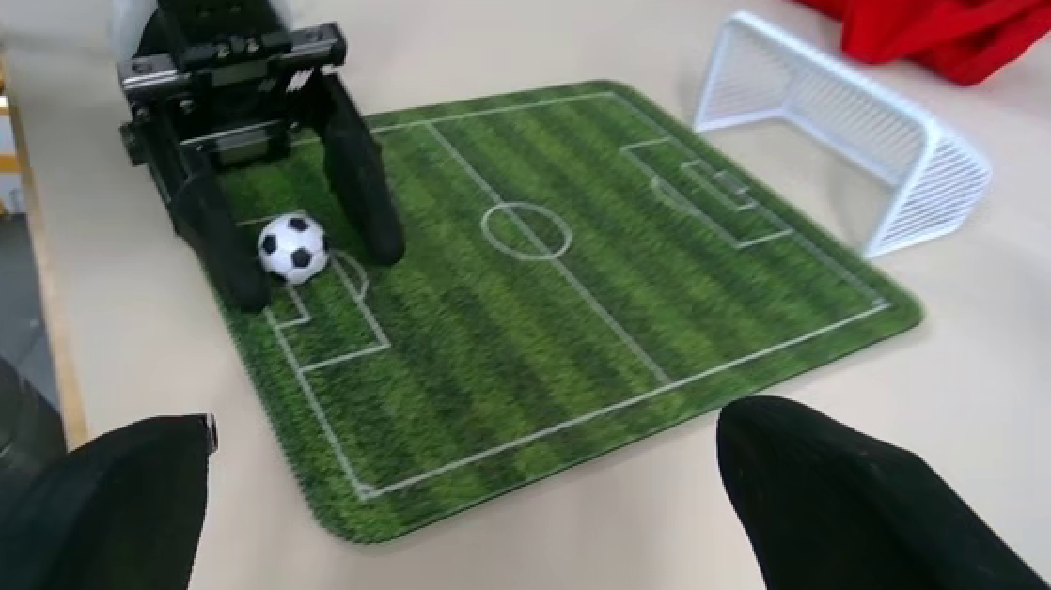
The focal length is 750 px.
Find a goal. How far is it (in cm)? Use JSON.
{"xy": [771, 81], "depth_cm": 40.6}
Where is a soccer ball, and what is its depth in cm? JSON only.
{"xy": [294, 247], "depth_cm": 24.6}
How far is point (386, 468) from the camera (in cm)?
20.3
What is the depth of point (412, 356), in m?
0.235
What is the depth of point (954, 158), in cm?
27.1
